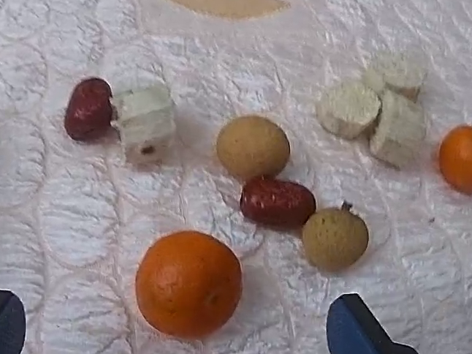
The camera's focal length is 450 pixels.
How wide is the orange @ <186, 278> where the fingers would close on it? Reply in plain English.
That'd be about 32 millimetres.
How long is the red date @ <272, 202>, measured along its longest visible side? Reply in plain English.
29 millimetres.
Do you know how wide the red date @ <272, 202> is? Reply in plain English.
Around 17 millimetres across.
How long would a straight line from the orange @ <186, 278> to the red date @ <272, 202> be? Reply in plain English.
Roughly 51 millimetres in a straight line.
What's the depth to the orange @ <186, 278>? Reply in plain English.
About 125 millimetres from the camera.
